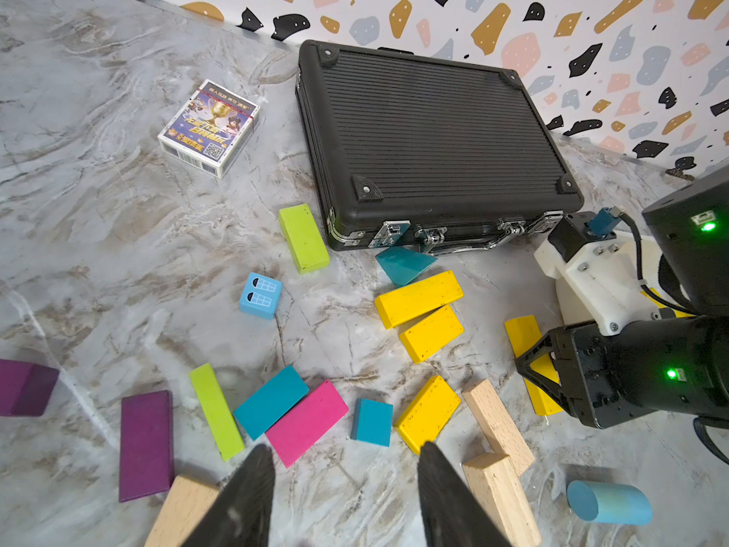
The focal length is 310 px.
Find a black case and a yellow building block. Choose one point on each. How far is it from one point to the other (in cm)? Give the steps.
Black case: at (441, 169), depth ≈ 30.1 cm
Yellow building block: at (420, 424), depth ≈ 25.5 cm
Offset across the image ≈ 21.6 cm
Depth offset = 30.1 − 25.5 = 4.6 cm
Straight-line distance = √(offset across the image² + depth offset²) = √(21.6² + 4.6²) = 22.1 cm
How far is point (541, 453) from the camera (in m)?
0.291
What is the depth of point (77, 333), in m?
0.226
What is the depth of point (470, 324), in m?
0.320
